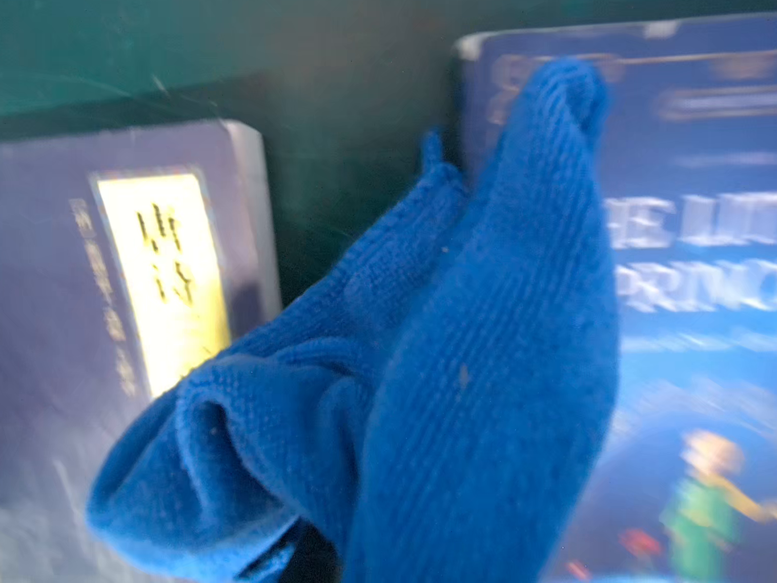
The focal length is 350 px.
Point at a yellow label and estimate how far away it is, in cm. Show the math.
Position in the image: (156, 212)
Edges: (127, 288), (217, 264)
Size in the image = sqrt((217 - 127)**2 + (288 - 264)**2) = 93 px
Physical size ~ 2.9 cm
Distance = focal length * physical size / size in the image = 350 * 2.9 / 93 = 10.9 cm
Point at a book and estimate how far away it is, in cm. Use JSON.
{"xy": [717, 496], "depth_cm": 10.9}
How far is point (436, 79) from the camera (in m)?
0.105
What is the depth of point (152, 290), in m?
0.105
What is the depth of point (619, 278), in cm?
9.8
